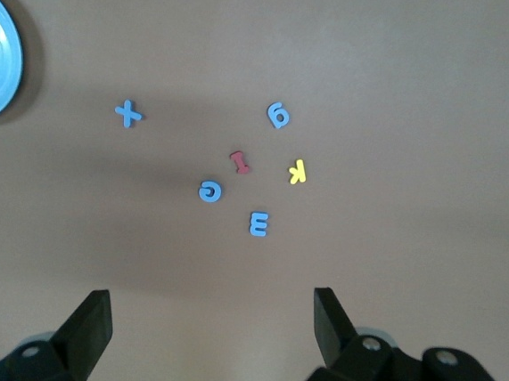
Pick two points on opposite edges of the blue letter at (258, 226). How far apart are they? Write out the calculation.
Real size ≈ 3.8 cm
Endpoints: (257, 236), (260, 212)
Apparent size = √((260 − 257)² + (236 − 212)²) = 24 px
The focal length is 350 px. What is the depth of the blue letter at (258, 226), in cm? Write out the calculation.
Depth = focal length × real size / apparent size = 350 × 3.8 / 24 = 55.4 cm
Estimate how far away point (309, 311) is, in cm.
54.7
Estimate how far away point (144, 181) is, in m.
0.505
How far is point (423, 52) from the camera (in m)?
0.447
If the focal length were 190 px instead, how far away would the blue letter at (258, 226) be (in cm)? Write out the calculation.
Depth = focal length × real size / apparent size = 190 × 3.8 / 24 = 30.1 cm
